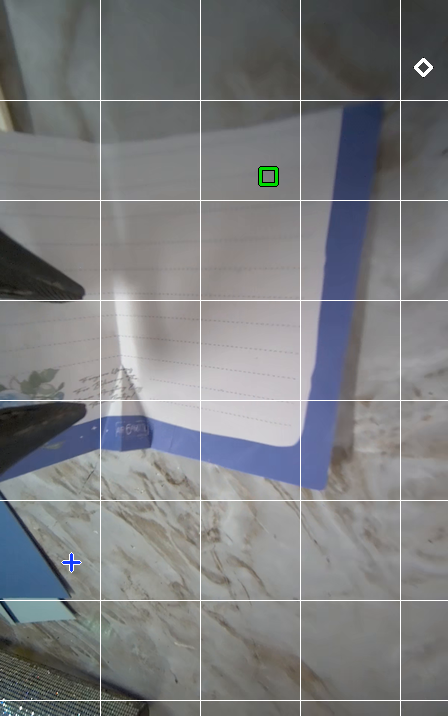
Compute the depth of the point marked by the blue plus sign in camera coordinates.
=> 18.7cm.
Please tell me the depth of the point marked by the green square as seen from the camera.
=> 7.9cm.
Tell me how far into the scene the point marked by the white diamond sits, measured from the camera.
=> 6.3cm.
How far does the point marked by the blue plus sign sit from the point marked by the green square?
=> 26.5cm.
